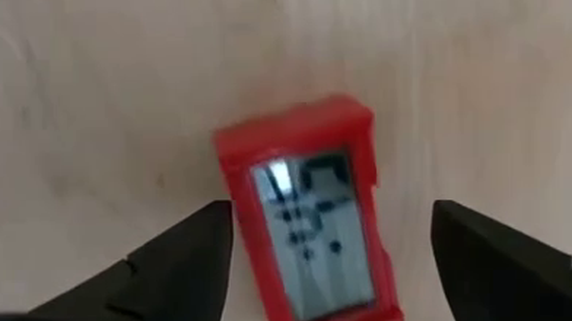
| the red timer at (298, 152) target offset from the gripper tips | left: 0.8 cm, up: 1.6 cm, forward: 0.2 cm |
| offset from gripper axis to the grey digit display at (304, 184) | left: 0.7 cm, up: 0.8 cm |
